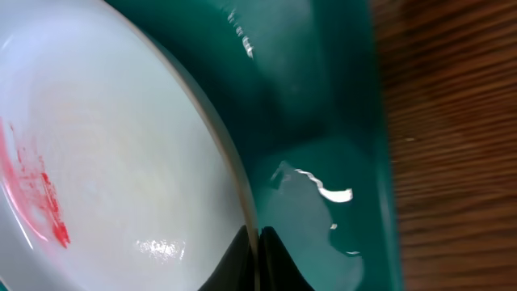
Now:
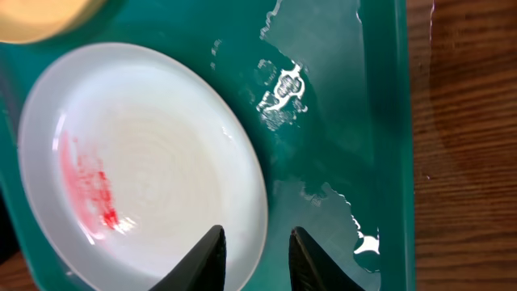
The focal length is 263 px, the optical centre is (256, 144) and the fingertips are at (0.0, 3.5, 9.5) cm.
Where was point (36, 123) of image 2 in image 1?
out of view
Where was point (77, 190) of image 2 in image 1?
[21, 192]
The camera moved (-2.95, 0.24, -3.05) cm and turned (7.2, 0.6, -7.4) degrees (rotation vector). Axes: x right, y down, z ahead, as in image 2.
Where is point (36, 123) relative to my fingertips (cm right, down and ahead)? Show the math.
Match in image 1: out of view, so can't triangulate
Estimated depth ~ 18.8 cm
Right of the camera ~ -15.9 cm
Down from the camera ~ -1.5 cm
Offset = (right, down, depth) - fingertips = (-15.9, -1.5, 18.8) - (0.0, 3.5, 9.5) = (-15.9, -5.0, 9.3) cm
Between the fingers? no
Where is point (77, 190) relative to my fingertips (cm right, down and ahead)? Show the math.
Match in image 1: (21, 192)
Lens distortion: small
Without the rotation = (21, 192) rotated by (-7.2, -0.6, 7.4) degrees = (4, 195)
Parallax in x = 4 - 77 = -73 px
Pixels from centre = 4 - 256 = -252 px
Depth = (focal length * move right - pixels from centre * move ahead) / parallax = (263 * (-2.95) - (-252) * (-3.05)) / (-73) = (-775.85 - 768.6) / (-73) = -1544.45 / (-73) = 21.2 cm
Right of the camera = (x - centre x) * depth / focal length = (77 - 256) * 21.2 / 263 = -14.4 cm
Down from the camera = (y - centre y) * depth / focal length = (190 - 144) * 21.2 / 263 = 3.7 cm
Offset = (right, down, depth) - fingertips = (-14.4, 3.7, 21.2) - (0.0, 3.5, 9.5) = (-14.4, 0.2, 11.7) cm
Between the fingers? no
